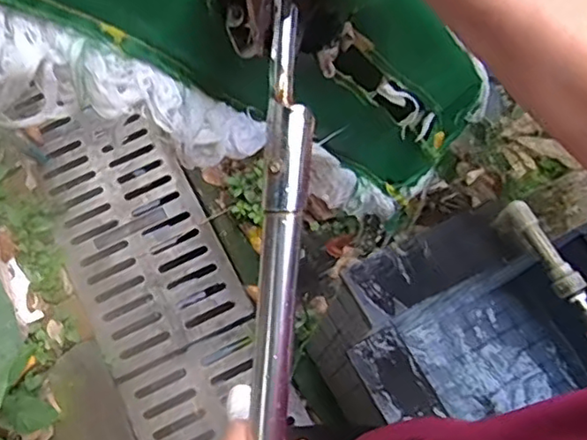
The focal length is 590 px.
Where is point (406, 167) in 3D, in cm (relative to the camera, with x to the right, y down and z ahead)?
(12.9, -5.9, 75.9)

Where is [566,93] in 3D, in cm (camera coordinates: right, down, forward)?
(14.9, -6.8, 37.4)

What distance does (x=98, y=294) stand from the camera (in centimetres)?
137.3

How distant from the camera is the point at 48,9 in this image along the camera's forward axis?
0.327 m

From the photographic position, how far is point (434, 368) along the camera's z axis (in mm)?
1327

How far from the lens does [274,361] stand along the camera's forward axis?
37.2 centimetres

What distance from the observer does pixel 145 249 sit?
4.743 feet

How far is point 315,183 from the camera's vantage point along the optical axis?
70.8 cm

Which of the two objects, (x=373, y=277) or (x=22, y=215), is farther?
(x=22, y=215)

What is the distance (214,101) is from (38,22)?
16.1 centimetres

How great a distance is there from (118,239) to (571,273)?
988mm

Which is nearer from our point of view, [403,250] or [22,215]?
[403,250]

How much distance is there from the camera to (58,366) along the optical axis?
1286 mm

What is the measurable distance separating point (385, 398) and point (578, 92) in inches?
31.09

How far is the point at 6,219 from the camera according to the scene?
55.70 inches

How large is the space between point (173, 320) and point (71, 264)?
29.8 centimetres

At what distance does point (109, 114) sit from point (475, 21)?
0.223 m

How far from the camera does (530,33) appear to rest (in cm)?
36.0

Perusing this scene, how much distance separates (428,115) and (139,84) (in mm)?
382

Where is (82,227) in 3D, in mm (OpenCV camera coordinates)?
(-543, 20, 1446)
